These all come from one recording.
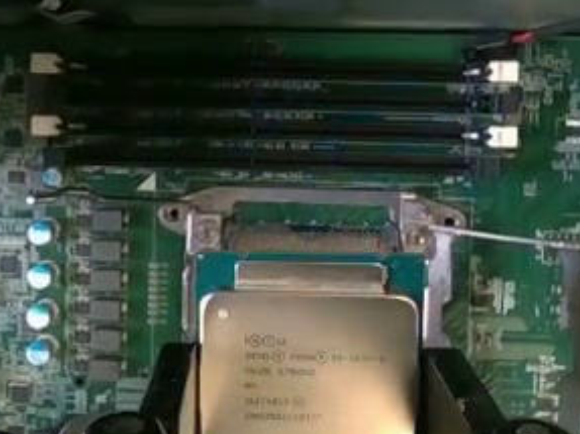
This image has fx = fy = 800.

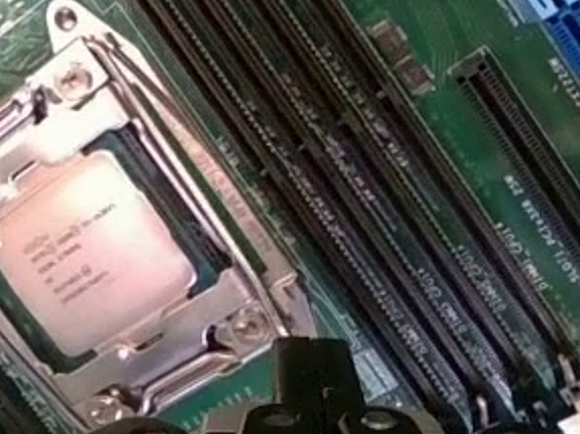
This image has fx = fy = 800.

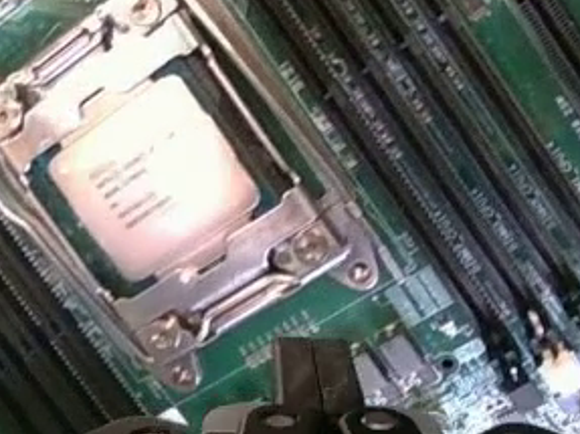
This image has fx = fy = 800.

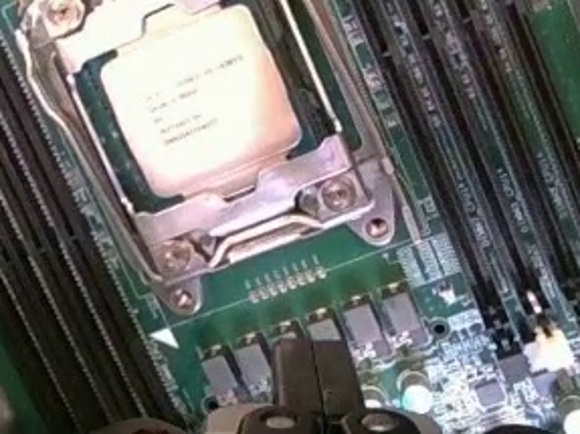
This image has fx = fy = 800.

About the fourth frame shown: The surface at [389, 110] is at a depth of 199 mm.
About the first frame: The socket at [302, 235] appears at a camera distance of 272 mm.
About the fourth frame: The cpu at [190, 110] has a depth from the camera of 198 mm.
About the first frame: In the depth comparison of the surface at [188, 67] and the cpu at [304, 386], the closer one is the cpu at [304, 386].
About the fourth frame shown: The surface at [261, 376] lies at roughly 223 mm from the camera.
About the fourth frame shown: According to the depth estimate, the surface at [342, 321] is 217 mm from the camera.
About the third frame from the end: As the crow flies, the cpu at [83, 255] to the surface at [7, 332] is 35 mm.
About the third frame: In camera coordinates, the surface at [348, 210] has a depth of 191 mm.
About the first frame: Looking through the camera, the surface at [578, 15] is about 235 mm away.
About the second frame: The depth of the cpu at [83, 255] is 186 mm.
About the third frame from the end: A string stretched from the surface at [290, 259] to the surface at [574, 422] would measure 69 mm.
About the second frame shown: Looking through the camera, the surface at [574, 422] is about 171 mm away.
